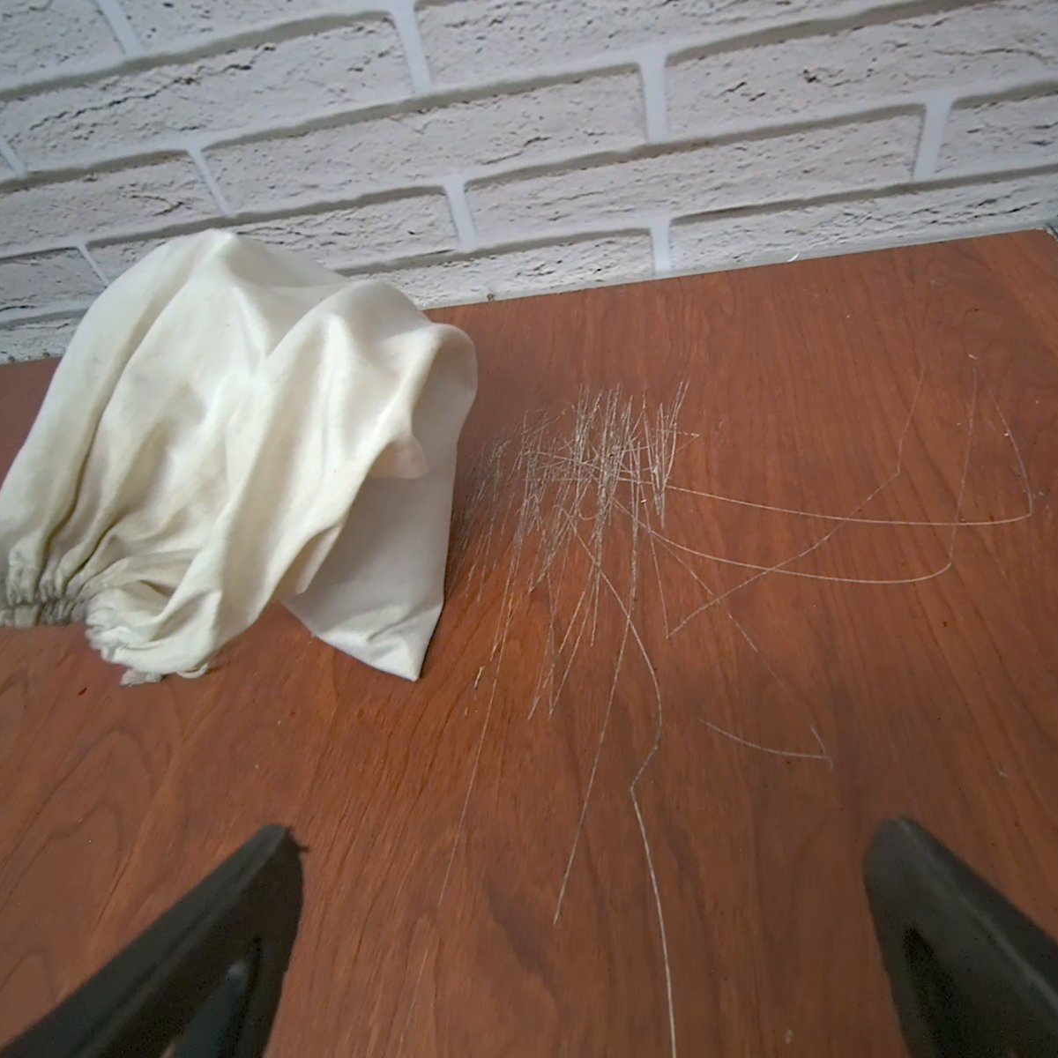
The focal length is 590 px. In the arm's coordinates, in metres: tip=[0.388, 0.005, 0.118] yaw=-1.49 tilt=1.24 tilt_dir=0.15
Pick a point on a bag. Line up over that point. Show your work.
Bag: pixel (234, 468)
Spot straight below the gripper: (657, 984)
Gap right in the picture: about -0.114 m
Gap up in the picture: about 0.109 m
Picture right, in the arm's axes = (cos(yaw), sin(yaw)) = (cos(-1.49), sin(-1.49)) = (0.081, -0.997)
Picture up, in the arm's axes = (-sin(yaw), cos(yaw)) = (0.997, 0.081)
Move = gap right * picture right + gap up * picture up = -0.114 * (0.081, -0.997) + 0.109 * (0.997, 0.081) = (0.099, 0.122) m
Goal = tip + move = (0.388, 0.005) + (0.099, 0.122) = (0.487, 0.127) m
Distance to move = sqrt(0.099^2 + 0.122^2) = 0.157 m
Lined up before the move (within 0.02 m)? 0.157 >= 0.02, so no
